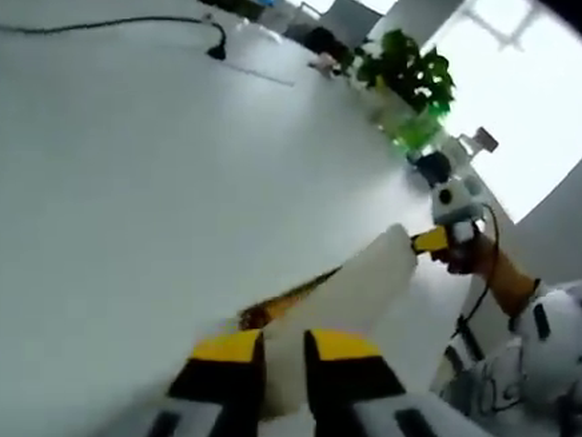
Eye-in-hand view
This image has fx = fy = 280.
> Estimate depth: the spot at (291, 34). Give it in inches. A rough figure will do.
Approximately 62 in
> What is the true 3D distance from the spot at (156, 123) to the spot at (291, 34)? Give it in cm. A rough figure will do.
Approximately 176 cm
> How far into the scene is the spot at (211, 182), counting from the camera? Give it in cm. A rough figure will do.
Approximately 24 cm
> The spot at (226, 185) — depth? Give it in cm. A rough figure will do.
Approximately 25 cm
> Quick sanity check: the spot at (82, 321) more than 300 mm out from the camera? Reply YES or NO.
NO
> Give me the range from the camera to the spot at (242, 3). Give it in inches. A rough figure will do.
Approximately 90 in
